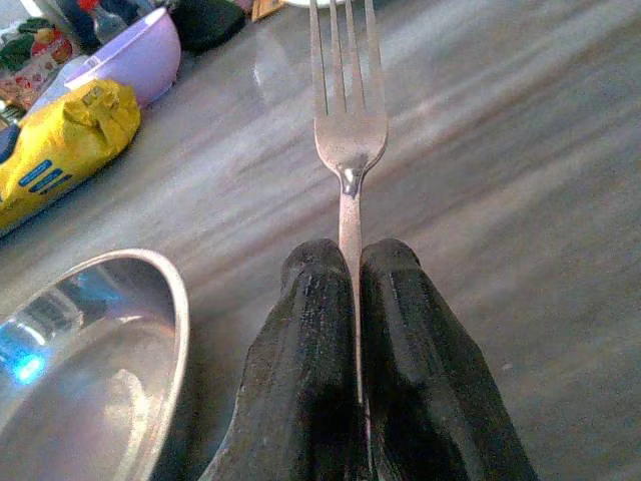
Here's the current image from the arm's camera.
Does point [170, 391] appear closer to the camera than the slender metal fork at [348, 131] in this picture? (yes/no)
yes
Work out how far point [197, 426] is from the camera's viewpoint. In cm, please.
13.6 centimeters
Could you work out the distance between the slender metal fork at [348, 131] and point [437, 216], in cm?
4.3 centimeters
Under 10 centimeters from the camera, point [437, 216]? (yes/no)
no
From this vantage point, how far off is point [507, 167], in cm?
14.2 centimeters
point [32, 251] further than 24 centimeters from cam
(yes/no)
yes
